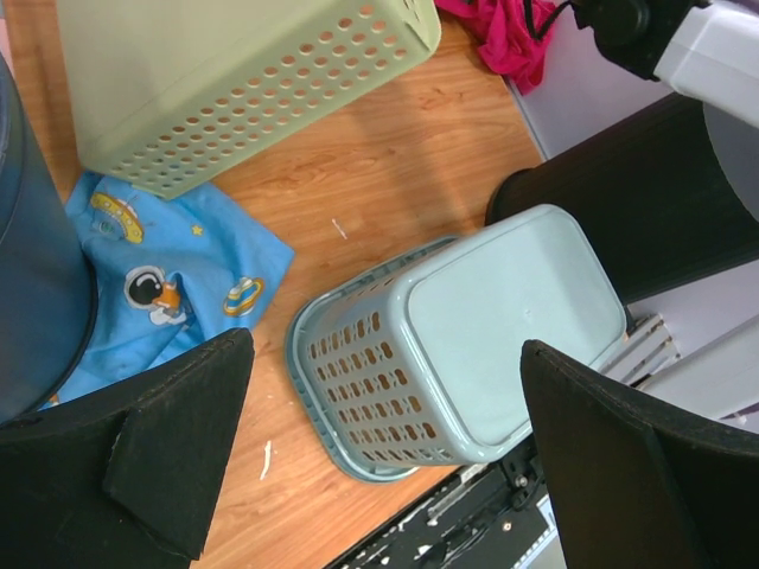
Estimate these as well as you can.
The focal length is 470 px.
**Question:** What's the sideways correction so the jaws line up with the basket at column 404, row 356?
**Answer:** That's 0.4 inches to the right.

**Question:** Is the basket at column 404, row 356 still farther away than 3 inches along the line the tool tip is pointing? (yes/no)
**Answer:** Yes

